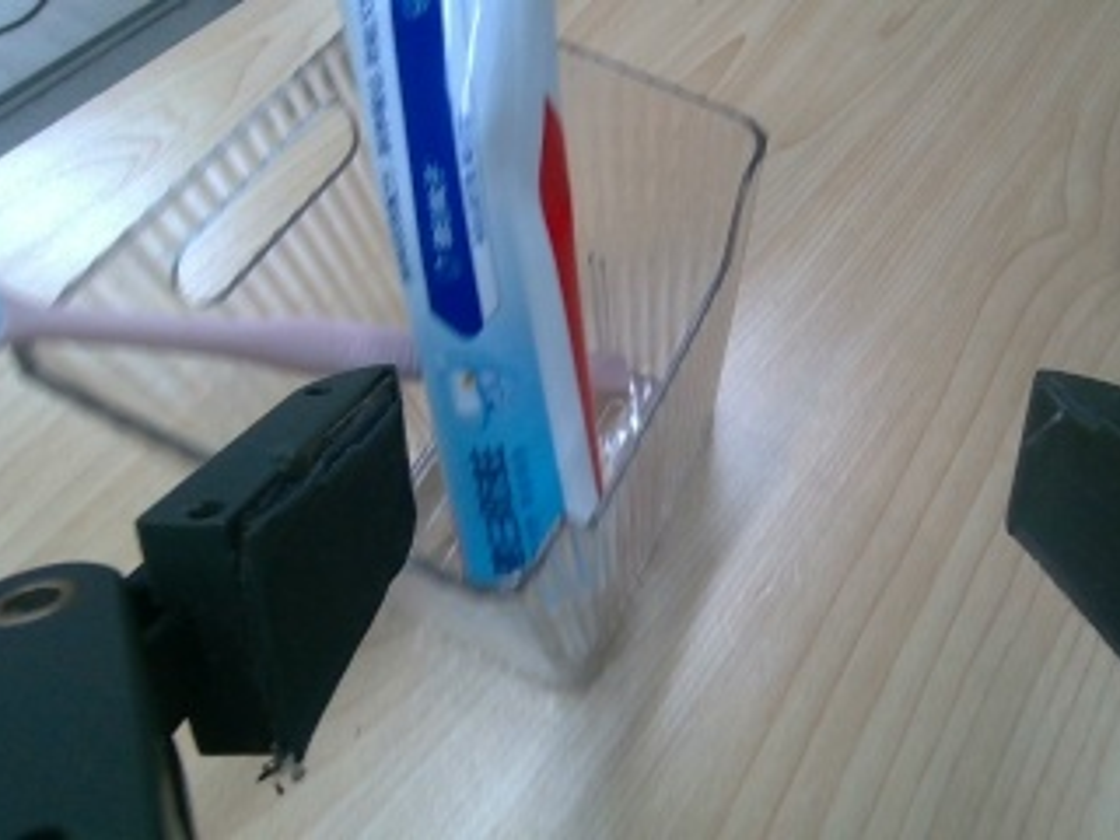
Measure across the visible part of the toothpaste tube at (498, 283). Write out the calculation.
Physical span ≈ 3.6 cm
Opposite edges: (408, 295), (575, 274)
Apparent span = √((575 - 408)² + (295 - 274)²) = 168 px
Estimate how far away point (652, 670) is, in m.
0.204
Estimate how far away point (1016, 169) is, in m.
0.298
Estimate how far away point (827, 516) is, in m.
0.226
